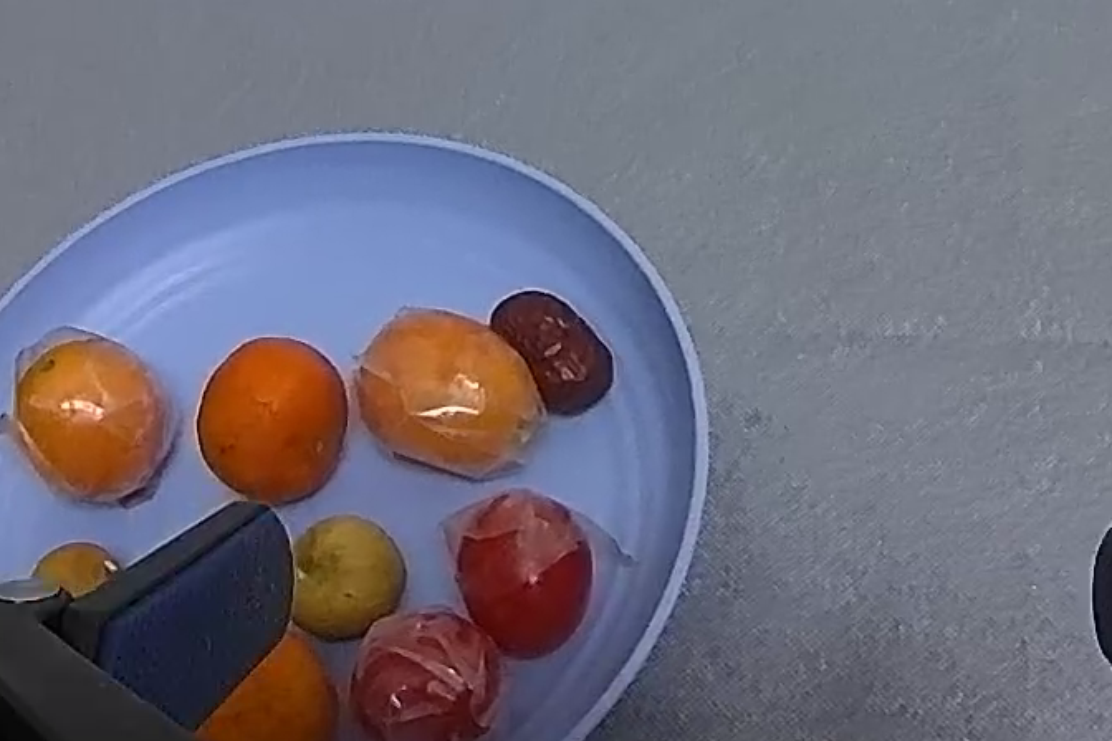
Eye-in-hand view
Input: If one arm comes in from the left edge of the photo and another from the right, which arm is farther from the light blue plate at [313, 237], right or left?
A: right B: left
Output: A: right
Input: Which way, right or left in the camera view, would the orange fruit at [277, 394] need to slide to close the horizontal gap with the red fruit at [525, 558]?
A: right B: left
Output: A: right
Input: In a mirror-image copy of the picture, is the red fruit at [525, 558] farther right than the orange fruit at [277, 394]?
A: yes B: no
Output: B: no
